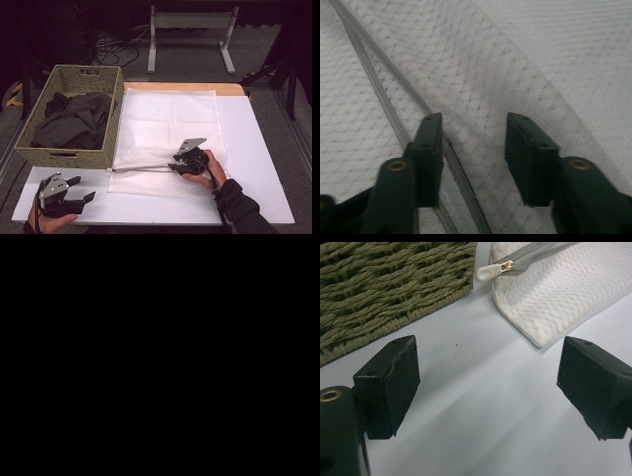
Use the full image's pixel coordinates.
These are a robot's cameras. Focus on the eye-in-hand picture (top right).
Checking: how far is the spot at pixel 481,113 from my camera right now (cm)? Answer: 12.0
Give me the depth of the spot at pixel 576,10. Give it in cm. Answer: 18.6
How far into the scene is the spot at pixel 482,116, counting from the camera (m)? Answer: 0.119
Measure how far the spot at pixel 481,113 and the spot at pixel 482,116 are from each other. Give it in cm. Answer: 0.2
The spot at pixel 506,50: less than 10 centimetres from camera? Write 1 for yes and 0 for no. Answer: 0
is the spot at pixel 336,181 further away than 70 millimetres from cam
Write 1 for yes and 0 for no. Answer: 1
